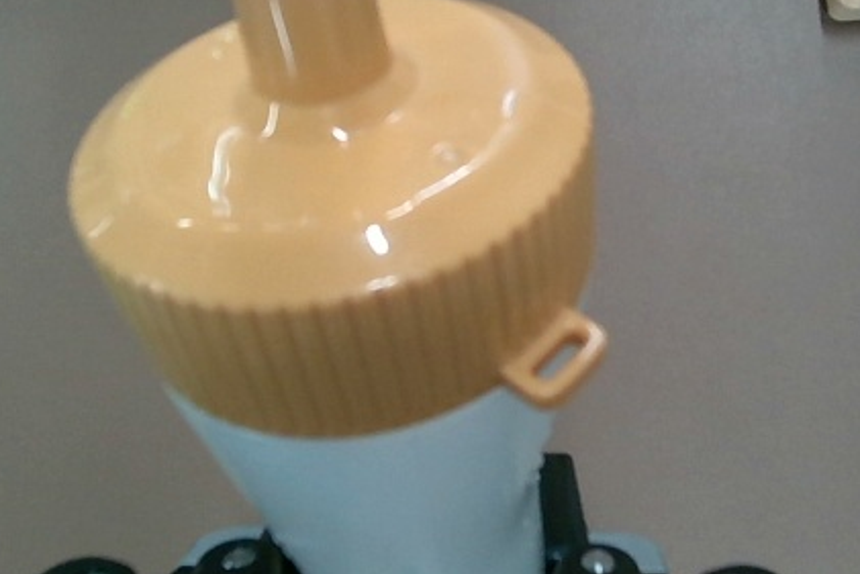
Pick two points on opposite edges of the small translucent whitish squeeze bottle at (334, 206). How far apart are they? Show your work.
Actual size: about 5.0 cm
Opposite edges: (72, 206), (591, 206)
Size in pixels = 591 - 72 = 519 px
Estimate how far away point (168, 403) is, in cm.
35.1
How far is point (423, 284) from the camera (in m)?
0.066
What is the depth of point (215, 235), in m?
0.069
